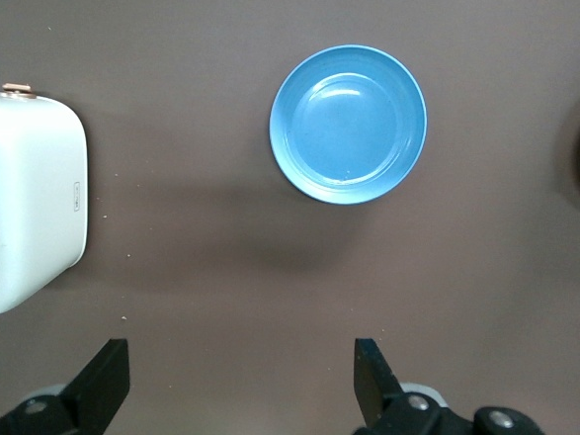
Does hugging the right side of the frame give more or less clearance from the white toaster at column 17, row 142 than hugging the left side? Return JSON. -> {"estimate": "more"}
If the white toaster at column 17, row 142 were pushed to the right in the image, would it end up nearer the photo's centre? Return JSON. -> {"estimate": "yes"}
